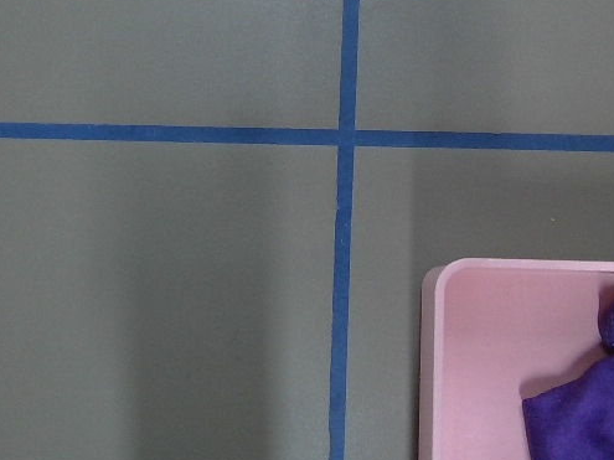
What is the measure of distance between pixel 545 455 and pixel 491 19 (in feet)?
0.858

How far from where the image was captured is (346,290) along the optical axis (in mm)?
355

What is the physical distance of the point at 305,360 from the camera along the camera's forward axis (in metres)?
0.356

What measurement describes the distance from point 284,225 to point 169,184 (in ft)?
0.253

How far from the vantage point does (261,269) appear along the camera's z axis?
1.173 feet

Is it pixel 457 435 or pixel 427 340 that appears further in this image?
pixel 457 435

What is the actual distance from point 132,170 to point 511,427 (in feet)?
0.925

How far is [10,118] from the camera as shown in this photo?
14.45 inches

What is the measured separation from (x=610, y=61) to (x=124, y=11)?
303 millimetres

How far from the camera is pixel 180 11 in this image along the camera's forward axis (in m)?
0.361

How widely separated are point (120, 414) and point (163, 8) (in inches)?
10.12

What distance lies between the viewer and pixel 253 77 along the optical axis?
0.359 m

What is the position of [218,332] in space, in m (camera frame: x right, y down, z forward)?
(-0.055, 0.064, 0.358)

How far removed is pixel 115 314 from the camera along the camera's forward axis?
36.1 centimetres

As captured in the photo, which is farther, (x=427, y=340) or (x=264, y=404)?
(x=264, y=404)

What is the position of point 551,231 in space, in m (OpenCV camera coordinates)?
(0.149, 0.001, 0.348)

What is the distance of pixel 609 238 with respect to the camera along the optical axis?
1.135 ft

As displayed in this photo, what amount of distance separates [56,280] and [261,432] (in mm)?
160

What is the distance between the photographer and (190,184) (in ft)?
1.182

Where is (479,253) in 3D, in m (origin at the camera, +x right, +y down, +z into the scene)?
(0.106, 0.014, 0.350)
